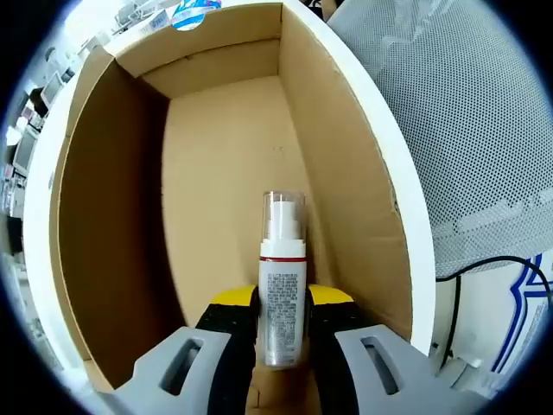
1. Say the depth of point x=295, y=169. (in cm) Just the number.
14.3
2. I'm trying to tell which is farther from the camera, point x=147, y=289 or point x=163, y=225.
point x=163, y=225
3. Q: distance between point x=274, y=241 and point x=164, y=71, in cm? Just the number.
17.9
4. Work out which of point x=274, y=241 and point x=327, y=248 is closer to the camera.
point x=274, y=241
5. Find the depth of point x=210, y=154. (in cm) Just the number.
14.0
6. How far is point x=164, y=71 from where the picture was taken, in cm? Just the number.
10.7
